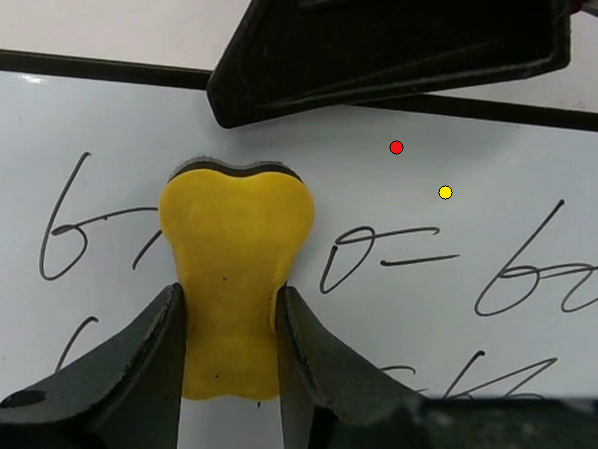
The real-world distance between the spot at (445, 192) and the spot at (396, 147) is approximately 2.2 centimeters.
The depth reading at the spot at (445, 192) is 17.0 centimeters.
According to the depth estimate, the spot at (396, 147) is 16.4 centimeters from the camera.
